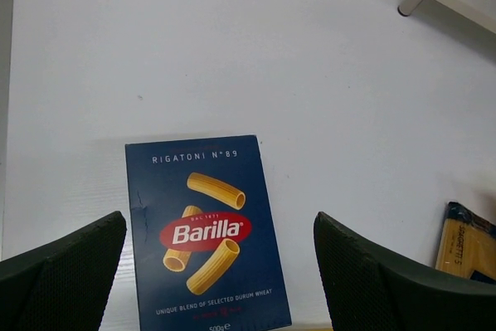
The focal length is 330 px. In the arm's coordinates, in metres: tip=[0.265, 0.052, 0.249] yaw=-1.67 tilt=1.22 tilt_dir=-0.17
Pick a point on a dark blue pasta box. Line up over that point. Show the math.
Dark blue pasta box: pixel (209, 272)
Spot straight below the gripper: (192, 254)
Gap right in the image ≈ 0.017 m
Gap up in the image ≈ -0.015 m
Image right, in the arm's axes = (cos(yaw), sin(yaw)) = (cos(-1.67), sin(-1.67)) = (-0.099, -0.995)
Image up, in the arm's axes = (-sin(yaw), cos(yaw)) = (0.995, -0.099)
Move = gap right × image right + gap up × image up = 0.017 × (-0.099, -0.995) + (-0.015) × (0.995, -0.099) = (-0.017, -0.015) m
Goal = tip + move = (0.265, 0.052) + (-0.017, -0.015) = (0.248, 0.037) m
Distance to move = √((-0.017)² + (-0.015)²) = 0.023 m
Lined up already (within 0.02 m)? 0.023 ≥ 0.02, so no
